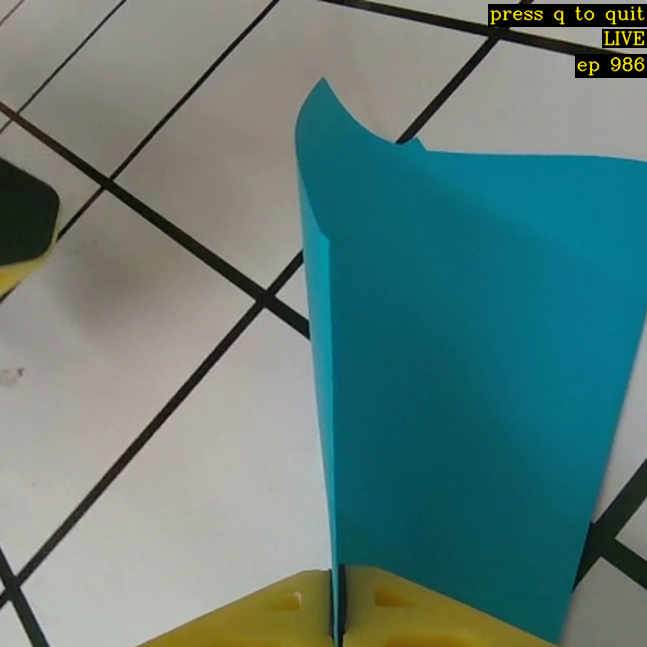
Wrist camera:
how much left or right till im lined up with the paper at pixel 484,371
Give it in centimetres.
right by 3.0 centimetres
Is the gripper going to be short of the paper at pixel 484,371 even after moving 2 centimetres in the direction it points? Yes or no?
yes
